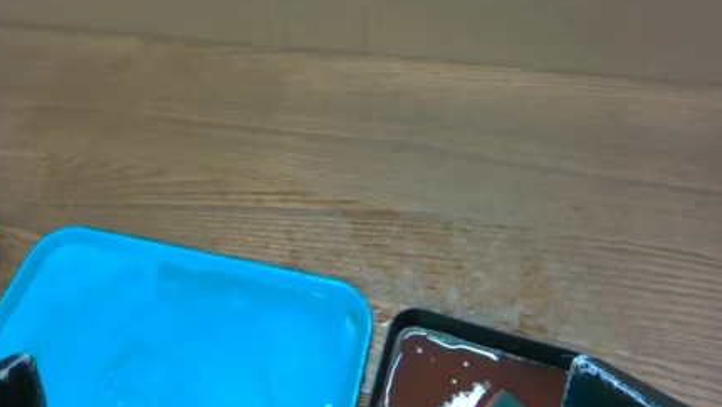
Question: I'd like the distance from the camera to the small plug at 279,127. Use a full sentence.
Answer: I can't find the small plug in this picture.

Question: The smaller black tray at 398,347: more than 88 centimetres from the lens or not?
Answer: no

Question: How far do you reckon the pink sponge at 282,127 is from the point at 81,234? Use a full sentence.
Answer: This photo doesn't show any pink sponge.

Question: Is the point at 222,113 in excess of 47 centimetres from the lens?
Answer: yes

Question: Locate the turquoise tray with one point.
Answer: 172,338

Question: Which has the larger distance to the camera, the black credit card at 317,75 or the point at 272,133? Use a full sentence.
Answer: I can't tell, because I don't see any black credit card.

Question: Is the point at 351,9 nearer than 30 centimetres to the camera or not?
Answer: no

